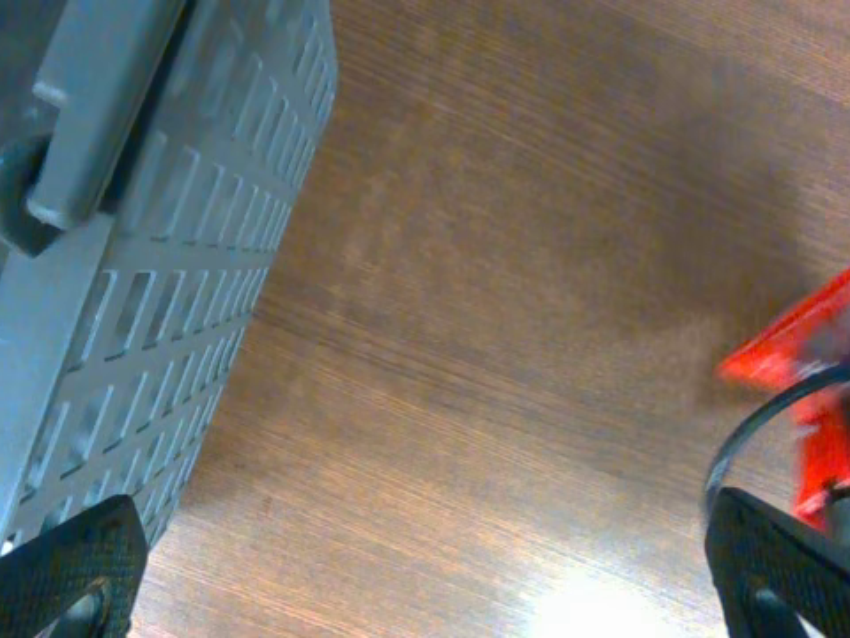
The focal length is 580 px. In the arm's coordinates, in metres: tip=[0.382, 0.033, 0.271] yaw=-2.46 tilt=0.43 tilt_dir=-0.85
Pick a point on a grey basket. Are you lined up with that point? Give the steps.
Grey basket: pixel (119, 312)
Spot straight below the gripper: (434, 358)
Error right in the picture: about -0.083 m
Error up in the picture: about 0.033 m
Picture right, in the arm's axes = (cos(yaw), sin(yaw)) = (cos(-2.46), sin(-2.46)) = (-0.777, -0.630)
Picture up, in the arm's axes = (-sin(yaw), cos(yaw)) = (0.630, -0.777)
Move = error right * picture right + error up * picture up = -0.083 * (-0.777, -0.630) + 0.033 * (0.630, -0.777) = (0.085, 0.027) m
Target = tip + move = (0.382, 0.033) + (0.085, 0.027) = (0.467, 0.060) m
Length of the move = sqrt(0.085^2 + 0.027^2) = 0.089 m
Lined up (within 0.02 m)? 0.089 >= 0.02, so no
